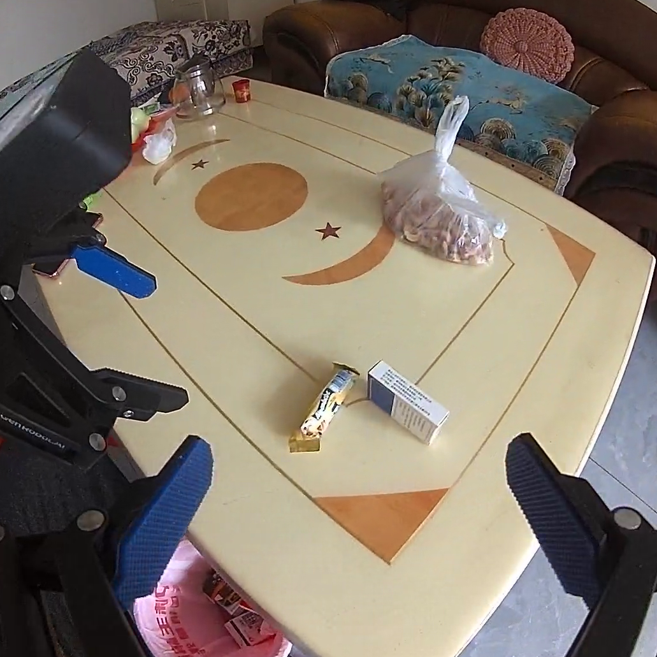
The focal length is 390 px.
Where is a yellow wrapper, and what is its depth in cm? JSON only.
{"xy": [325, 406], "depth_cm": 39.0}
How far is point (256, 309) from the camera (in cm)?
49.0
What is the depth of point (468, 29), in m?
1.23
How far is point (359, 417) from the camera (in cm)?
41.0
